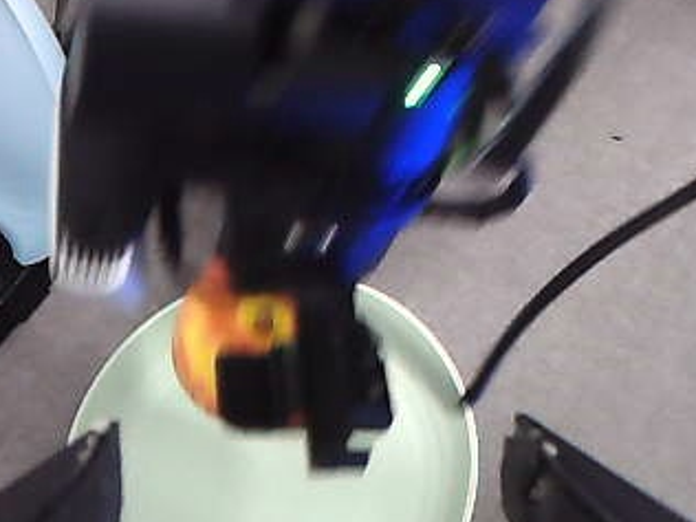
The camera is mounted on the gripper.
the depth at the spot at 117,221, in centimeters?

I'd estimate 27.1 cm.

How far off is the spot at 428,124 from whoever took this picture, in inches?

Roughly 10.6 in from the viewpoint.

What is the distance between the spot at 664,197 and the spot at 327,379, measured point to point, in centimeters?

They're about 27.9 cm apart.

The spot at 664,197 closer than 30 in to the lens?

Yes

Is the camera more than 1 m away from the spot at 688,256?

No

